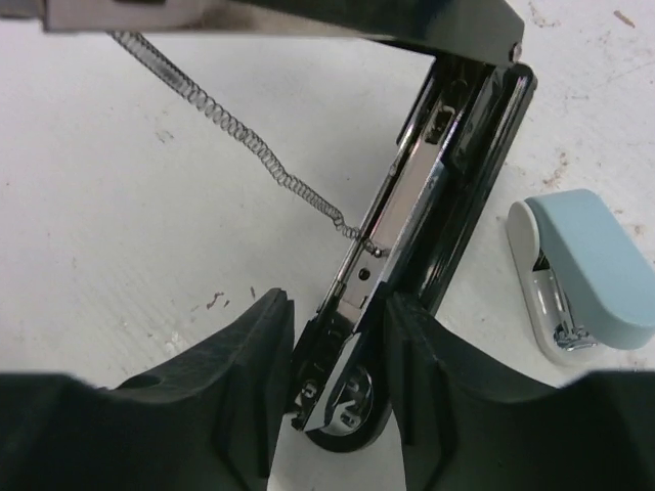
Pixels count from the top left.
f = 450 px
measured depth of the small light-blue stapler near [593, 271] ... 5.3 inches
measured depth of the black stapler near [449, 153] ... 5.1 inches
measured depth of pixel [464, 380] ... 2.9 inches
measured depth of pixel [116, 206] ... 8.0 inches
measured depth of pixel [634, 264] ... 5.3 inches
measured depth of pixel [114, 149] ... 8.3 inches
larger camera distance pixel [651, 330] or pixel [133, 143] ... pixel [133, 143]
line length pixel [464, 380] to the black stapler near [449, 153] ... 3.0 inches
